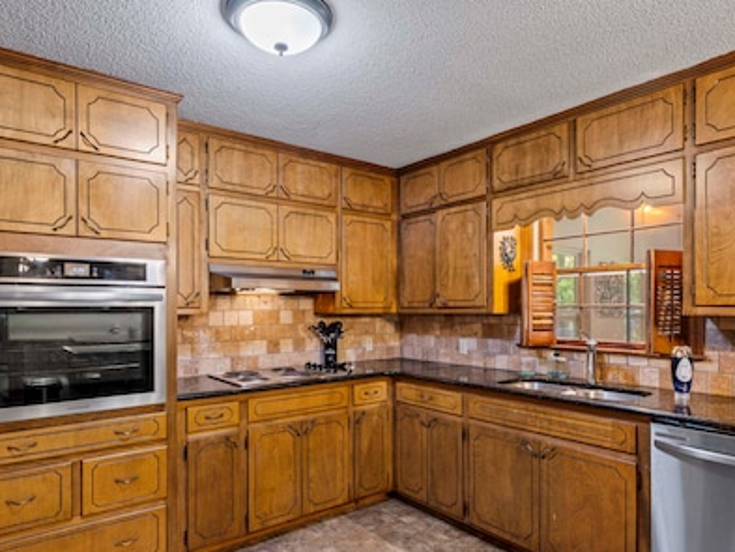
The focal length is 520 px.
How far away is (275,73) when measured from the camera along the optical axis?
256 centimetres

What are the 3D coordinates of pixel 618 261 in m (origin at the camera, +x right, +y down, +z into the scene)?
(1.58, -0.09, 3.32)

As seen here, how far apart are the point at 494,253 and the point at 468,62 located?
140cm

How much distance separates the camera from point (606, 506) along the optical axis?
2442 millimetres

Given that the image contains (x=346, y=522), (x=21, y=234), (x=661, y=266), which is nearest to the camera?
(x=21, y=234)

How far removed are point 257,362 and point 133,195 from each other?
1.56 meters

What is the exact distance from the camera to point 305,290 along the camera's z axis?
3.75 metres

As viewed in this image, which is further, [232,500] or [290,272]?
[290,272]

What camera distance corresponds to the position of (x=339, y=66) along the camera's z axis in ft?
8.15

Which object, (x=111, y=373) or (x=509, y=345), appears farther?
(x=509, y=345)

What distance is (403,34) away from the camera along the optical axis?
7.23ft

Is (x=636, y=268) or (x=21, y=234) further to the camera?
(x=636, y=268)

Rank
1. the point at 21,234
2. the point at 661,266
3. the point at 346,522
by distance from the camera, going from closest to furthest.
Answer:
the point at 21,234 → the point at 661,266 → the point at 346,522

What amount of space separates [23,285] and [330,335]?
2.07 m

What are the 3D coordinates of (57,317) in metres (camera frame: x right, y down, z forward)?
(-1.43, 0.19, 2.41)

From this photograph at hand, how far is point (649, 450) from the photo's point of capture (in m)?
2.31

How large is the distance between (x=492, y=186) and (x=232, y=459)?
2.36 m

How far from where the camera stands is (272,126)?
330 centimetres

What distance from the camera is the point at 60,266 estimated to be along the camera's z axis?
2.41 meters

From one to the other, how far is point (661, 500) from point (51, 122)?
3229 millimetres

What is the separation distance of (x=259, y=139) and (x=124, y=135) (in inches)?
40.1

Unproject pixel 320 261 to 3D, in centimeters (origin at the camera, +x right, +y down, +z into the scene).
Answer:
(-34, -10, 377)

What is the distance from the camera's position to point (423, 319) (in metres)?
4.37
